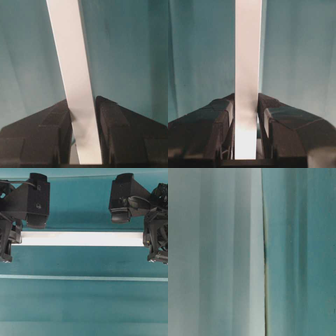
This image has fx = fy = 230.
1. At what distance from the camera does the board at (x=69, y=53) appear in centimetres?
11.6 centimeters.
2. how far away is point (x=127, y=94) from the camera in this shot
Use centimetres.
49.4 centimeters.
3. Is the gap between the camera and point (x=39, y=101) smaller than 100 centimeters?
Yes.
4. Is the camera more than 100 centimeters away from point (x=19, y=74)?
No.
